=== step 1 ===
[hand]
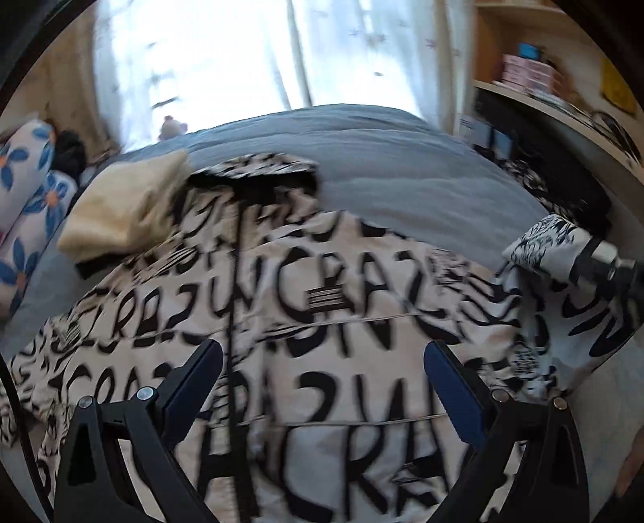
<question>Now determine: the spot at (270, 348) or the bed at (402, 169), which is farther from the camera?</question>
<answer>The bed at (402, 169)</answer>
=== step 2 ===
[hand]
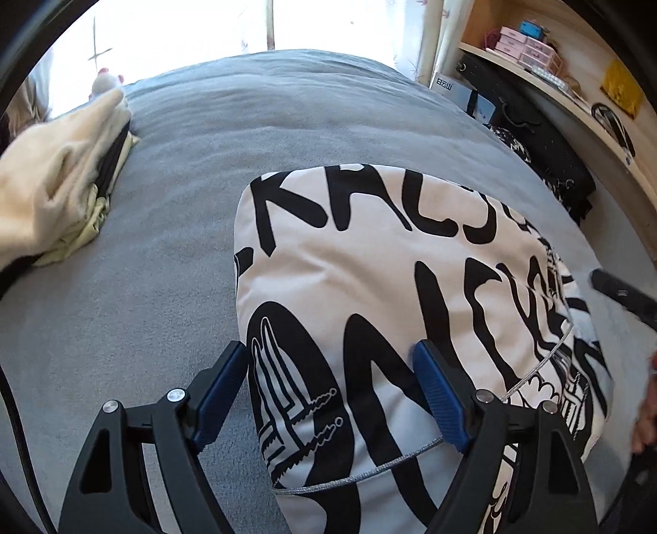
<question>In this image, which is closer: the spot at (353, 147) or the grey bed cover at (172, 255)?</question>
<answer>The grey bed cover at (172, 255)</answer>
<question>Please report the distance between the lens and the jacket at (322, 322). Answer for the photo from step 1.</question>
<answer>25.1cm</answer>
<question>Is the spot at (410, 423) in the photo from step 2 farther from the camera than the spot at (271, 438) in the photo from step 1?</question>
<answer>No</answer>
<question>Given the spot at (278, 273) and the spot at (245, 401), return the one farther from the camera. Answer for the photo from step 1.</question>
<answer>The spot at (278, 273)</answer>
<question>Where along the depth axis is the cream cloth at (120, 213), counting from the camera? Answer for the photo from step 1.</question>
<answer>33.8cm</answer>
